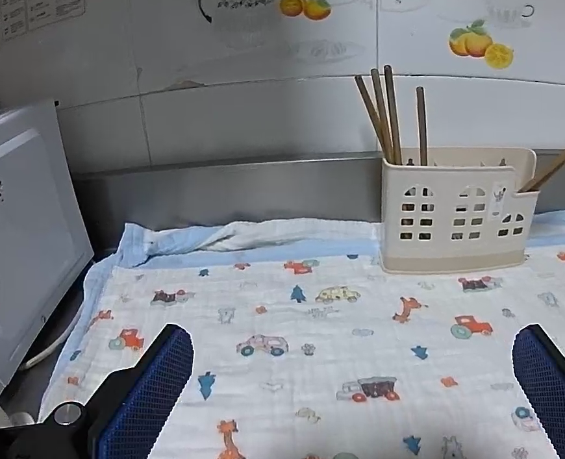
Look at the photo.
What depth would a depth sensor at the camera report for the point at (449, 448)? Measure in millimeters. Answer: 262
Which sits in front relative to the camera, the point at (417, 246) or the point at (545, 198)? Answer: point at (417, 246)
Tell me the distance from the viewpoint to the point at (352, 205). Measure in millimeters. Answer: 552
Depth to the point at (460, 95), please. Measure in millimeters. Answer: 494
